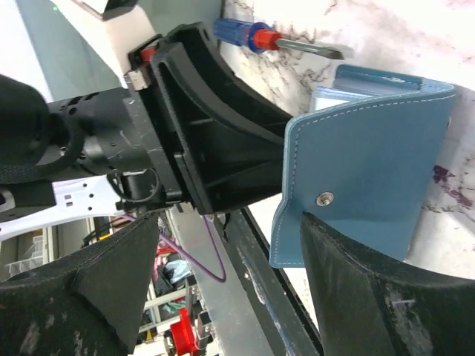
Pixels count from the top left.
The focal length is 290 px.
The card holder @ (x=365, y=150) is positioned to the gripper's right.
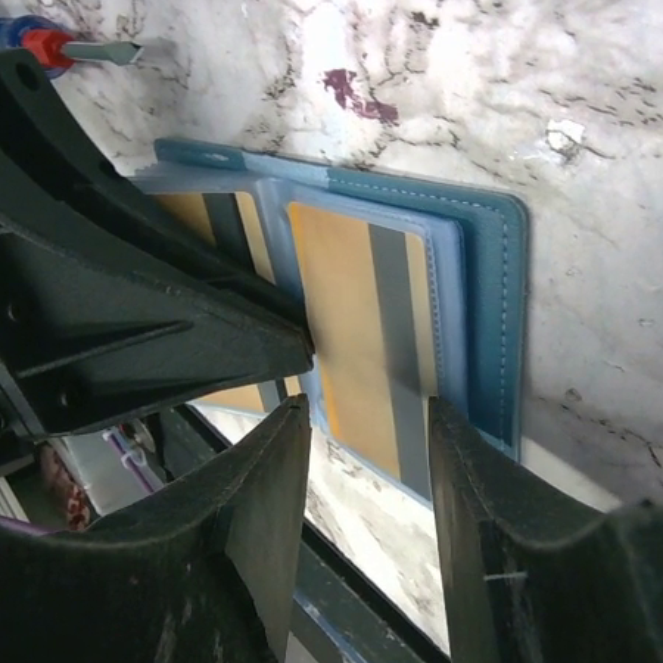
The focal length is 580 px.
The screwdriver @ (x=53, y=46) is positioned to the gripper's left.
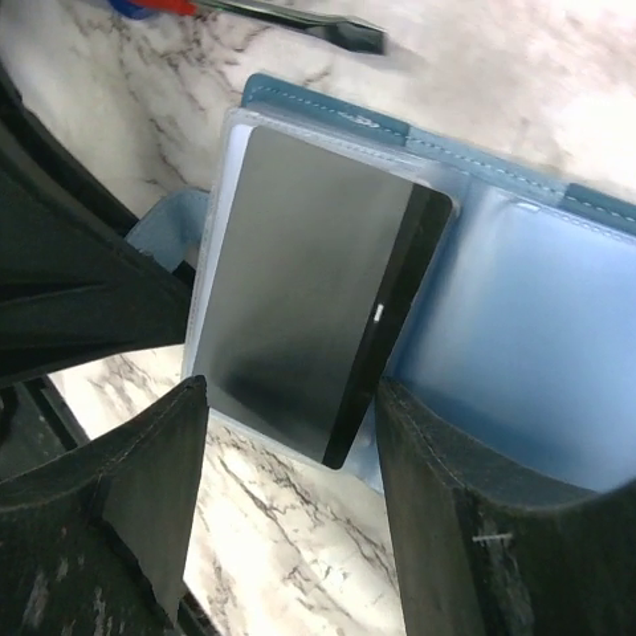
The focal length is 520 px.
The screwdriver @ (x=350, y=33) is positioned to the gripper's right.
